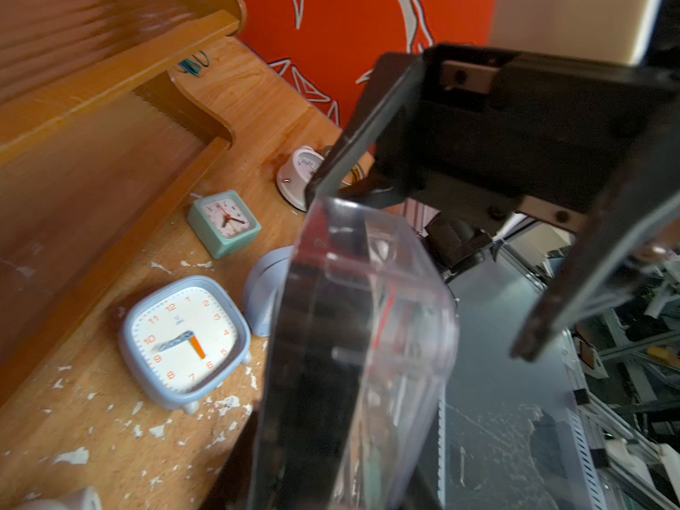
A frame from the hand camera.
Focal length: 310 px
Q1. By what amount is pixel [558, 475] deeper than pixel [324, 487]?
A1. It's 470 millimeters deeper.

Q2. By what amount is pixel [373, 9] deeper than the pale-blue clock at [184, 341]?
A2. It's 341 millimeters deeper.

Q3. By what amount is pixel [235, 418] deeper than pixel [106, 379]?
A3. It's 44 millimeters deeper.

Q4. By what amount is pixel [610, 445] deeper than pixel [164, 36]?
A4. It's 412 millimeters deeper.

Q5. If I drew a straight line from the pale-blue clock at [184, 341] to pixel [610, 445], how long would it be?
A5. It comes to 791 millimeters.

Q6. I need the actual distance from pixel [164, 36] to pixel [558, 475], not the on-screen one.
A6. That's roughly 742 millimeters.

